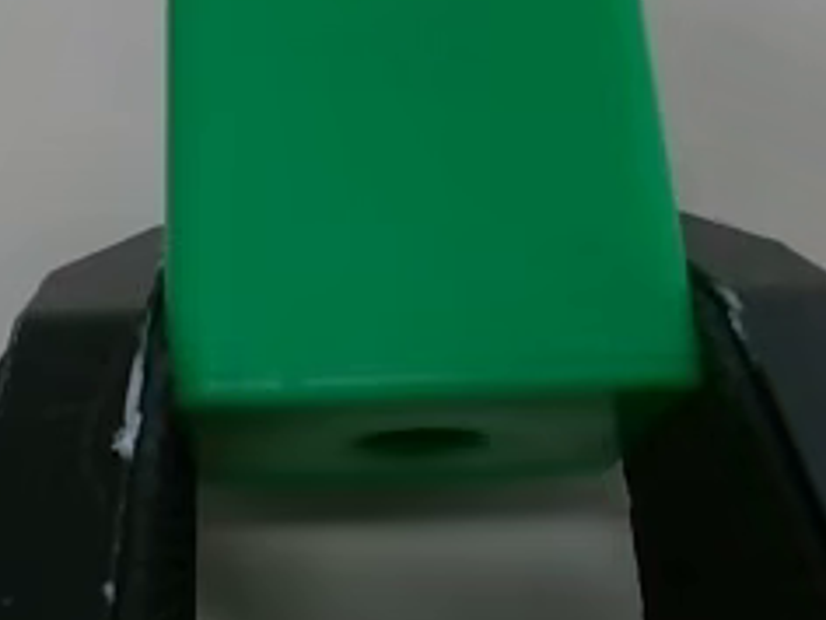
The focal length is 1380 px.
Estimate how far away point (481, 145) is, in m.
0.08
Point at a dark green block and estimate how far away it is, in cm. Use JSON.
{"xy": [421, 194], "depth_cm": 7.5}
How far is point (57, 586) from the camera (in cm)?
6.1
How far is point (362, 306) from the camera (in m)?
0.07
